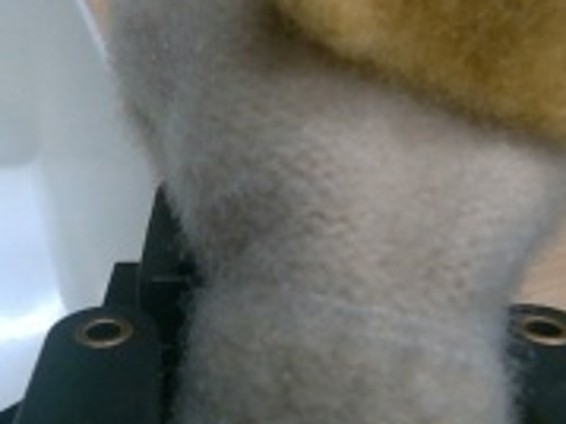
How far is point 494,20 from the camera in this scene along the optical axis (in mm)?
67

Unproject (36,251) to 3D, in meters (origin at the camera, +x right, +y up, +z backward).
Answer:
(-0.096, -0.015, -0.260)

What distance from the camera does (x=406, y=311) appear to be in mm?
64

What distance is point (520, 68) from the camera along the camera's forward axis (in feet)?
0.224

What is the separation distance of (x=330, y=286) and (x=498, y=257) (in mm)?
17

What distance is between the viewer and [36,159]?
280 mm

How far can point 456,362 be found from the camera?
0.210 feet

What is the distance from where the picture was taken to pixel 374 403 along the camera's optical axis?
6.1cm

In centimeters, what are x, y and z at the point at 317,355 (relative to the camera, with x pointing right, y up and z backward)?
(0.3, -1.3, -6.2)

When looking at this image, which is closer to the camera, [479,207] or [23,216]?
[479,207]

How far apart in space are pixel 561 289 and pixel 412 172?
1.034 ft

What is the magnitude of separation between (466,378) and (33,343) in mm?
209

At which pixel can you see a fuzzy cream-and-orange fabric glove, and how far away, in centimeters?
(346, 384), 6.1 centimeters

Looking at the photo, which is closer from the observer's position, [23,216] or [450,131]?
[450,131]

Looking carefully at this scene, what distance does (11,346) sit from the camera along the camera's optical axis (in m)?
0.236

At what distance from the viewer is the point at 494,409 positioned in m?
0.065
